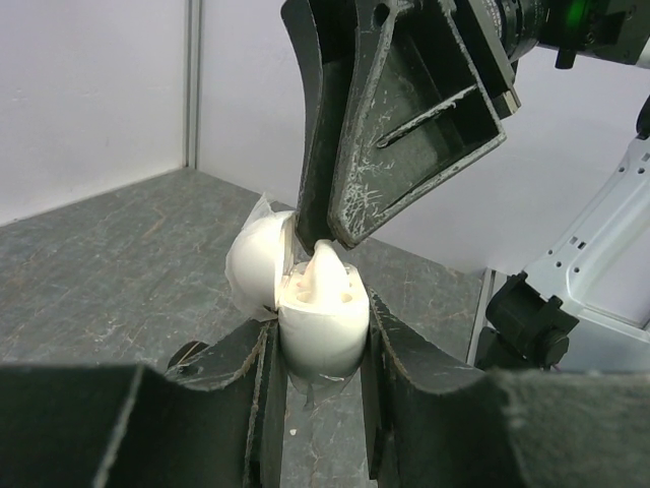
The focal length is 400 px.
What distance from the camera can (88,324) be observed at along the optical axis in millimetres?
475

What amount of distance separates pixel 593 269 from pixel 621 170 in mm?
109

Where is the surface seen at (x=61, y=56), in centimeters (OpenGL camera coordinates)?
(-43.0, 30.2, -63.0)

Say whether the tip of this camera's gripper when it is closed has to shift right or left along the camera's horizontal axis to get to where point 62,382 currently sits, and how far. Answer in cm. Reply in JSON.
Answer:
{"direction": "left", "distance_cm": 2.1}

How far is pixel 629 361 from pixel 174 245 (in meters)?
0.751

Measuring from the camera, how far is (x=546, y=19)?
0.751ft

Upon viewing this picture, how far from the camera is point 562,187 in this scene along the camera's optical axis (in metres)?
0.679

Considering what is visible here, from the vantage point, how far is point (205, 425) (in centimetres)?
5.0

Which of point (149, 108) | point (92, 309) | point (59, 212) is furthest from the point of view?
point (149, 108)

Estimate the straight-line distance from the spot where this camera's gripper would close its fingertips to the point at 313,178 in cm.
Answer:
4.5

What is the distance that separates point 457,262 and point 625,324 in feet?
1.011

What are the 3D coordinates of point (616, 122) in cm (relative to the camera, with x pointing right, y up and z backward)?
(44.6, 19.2, -61.4)

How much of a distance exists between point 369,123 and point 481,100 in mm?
48

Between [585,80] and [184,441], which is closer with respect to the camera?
[184,441]

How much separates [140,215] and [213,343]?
0.345 meters

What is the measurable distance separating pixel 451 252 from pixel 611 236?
40.5 cm

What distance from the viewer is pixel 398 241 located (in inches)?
33.31

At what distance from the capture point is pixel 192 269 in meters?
0.605

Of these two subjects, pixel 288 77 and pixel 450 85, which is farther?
pixel 288 77

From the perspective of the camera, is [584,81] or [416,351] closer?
[416,351]

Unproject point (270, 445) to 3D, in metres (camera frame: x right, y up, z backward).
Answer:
(-0.013, -0.044, -0.086)

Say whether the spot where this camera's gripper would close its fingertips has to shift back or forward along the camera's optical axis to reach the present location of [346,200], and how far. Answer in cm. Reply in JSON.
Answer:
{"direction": "back", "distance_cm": 2.1}

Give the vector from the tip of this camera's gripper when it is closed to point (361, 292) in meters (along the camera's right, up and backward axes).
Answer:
(0.010, 0.006, 0.042)

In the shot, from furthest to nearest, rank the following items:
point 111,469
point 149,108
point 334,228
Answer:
1. point 149,108
2. point 334,228
3. point 111,469

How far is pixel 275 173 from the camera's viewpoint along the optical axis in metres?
0.895

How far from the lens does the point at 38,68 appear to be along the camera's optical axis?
0.607 meters

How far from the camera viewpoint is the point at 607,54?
0.763 ft
